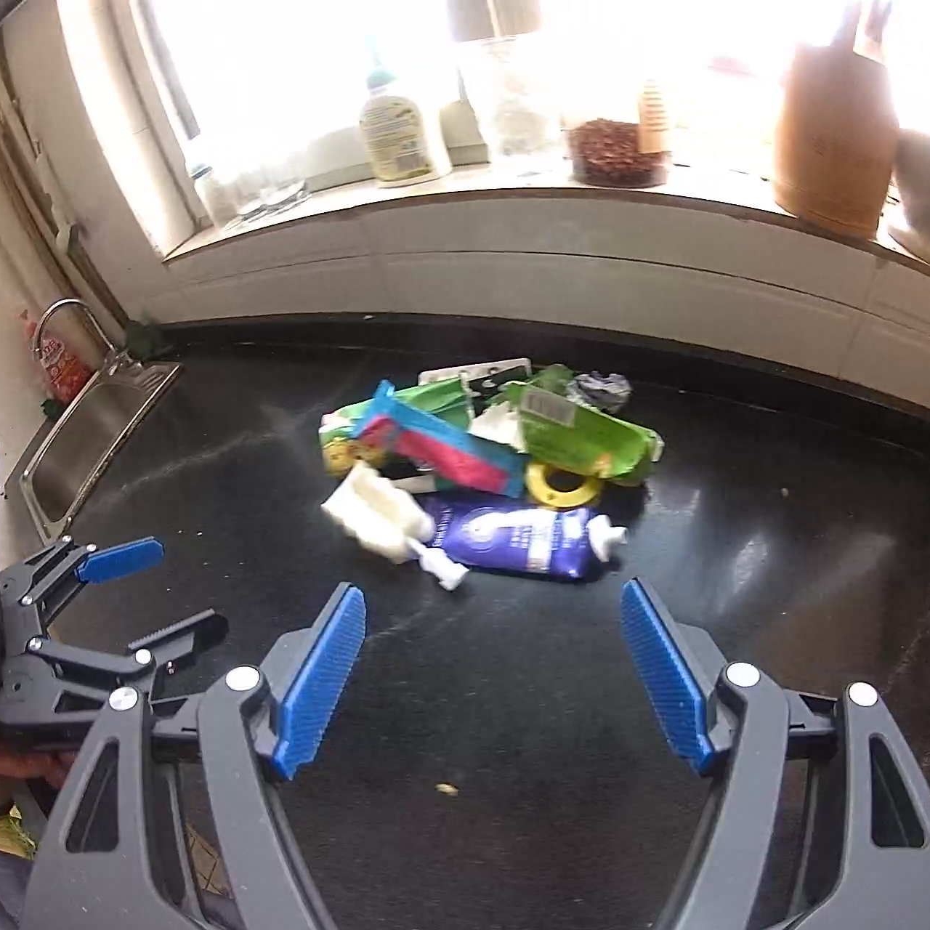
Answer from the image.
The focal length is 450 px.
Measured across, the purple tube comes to 0.050 m.
